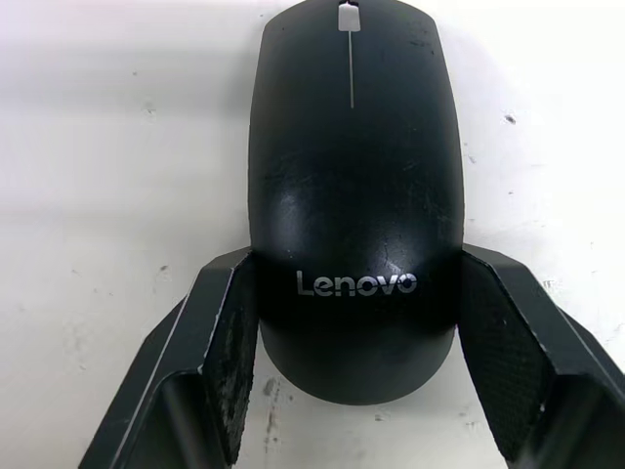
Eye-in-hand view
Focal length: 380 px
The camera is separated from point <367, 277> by 7.9 centimetres.
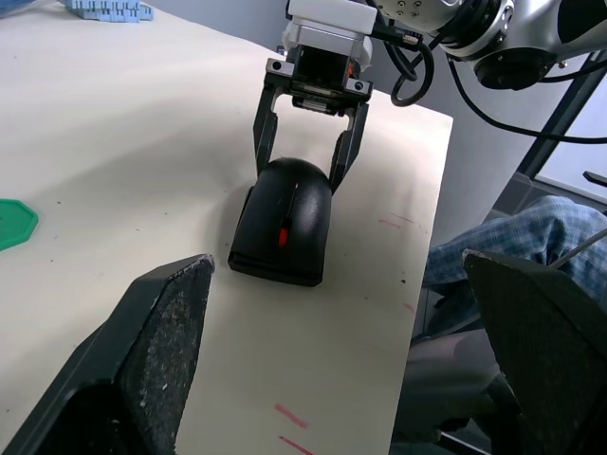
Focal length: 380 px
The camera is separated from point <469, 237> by 85.6 centimetres.
